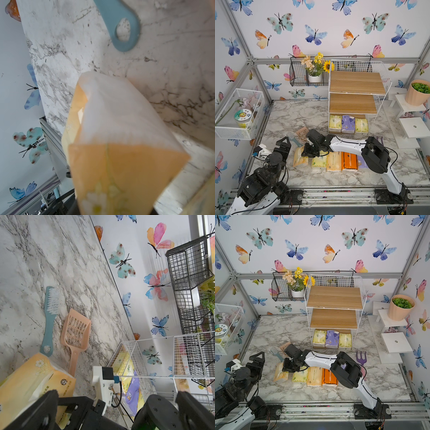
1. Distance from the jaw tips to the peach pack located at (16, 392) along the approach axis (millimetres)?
66 millimeters
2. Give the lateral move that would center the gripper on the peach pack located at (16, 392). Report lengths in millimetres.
145 millimeters left
